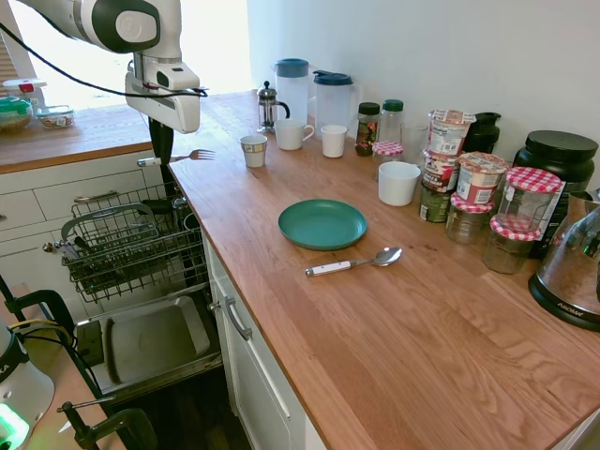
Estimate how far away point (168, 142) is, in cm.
76.2
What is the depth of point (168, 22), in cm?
62.7
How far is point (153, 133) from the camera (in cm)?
76.4
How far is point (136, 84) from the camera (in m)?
0.733
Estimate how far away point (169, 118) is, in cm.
69.9
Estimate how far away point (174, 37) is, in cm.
65.1
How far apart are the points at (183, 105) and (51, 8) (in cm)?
23.8
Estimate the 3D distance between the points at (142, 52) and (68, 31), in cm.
11.3
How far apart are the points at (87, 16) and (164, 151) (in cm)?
27.7
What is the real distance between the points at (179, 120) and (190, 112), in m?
0.027
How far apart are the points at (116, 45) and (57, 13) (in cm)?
11.4
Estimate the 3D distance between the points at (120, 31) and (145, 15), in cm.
5.0
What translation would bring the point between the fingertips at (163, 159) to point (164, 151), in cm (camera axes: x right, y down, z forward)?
1.1, -1.3, -2.5
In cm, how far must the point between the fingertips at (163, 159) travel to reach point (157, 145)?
3.4
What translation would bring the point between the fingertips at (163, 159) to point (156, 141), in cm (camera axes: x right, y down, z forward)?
-0.6, -3.5, -2.7
